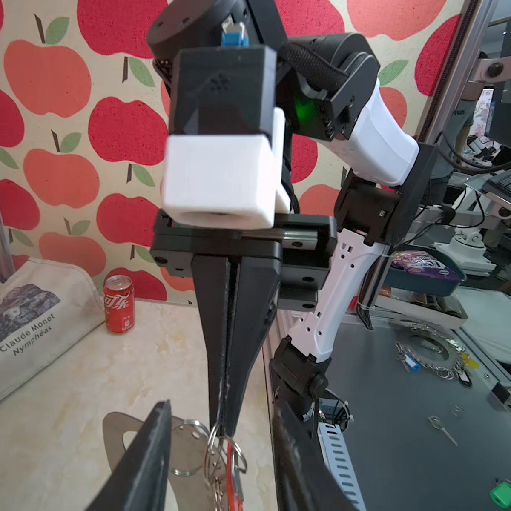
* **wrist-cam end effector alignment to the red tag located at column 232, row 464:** 1 cm right; 5 cm down
